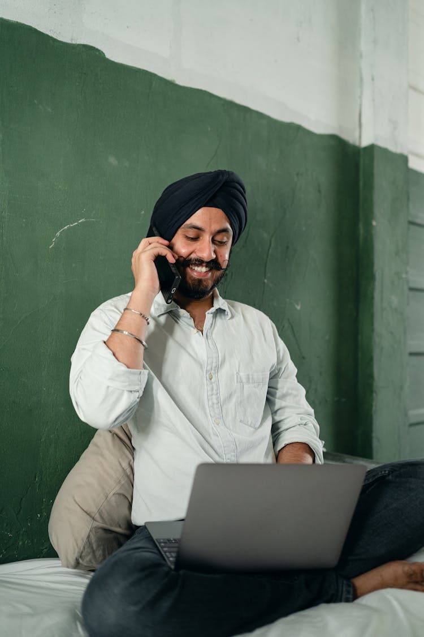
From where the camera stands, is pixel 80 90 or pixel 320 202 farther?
pixel 320 202

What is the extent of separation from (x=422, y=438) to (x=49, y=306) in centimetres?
206

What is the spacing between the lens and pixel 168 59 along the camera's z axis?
1.82m

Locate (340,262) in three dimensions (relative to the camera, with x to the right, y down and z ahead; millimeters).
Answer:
(584, -255, 2412)

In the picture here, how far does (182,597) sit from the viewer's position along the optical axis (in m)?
0.94

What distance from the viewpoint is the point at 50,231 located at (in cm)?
156

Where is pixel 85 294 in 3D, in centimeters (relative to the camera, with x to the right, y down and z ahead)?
(-39, -7, 163)

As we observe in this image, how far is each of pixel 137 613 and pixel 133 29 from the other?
5.50 ft

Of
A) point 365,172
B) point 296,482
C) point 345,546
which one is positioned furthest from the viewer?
point 365,172

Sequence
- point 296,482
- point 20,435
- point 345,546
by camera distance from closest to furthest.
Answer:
1. point 296,482
2. point 345,546
3. point 20,435

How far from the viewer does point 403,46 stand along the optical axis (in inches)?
101

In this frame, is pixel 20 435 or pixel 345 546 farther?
pixel 20 435

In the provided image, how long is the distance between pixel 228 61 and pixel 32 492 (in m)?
1.66

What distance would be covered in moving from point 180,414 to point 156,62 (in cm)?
119

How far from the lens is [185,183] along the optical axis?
150 cm

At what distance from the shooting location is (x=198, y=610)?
0.94m

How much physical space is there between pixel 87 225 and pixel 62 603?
1032 mm

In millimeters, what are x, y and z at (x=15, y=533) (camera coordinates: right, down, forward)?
(-555, 606, 1492)

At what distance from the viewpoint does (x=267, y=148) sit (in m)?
2.13

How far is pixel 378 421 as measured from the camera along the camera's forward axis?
7.95 feet

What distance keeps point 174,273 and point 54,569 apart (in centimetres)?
81

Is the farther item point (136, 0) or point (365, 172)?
point (365, 172)

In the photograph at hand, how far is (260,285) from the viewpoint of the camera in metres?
2.11
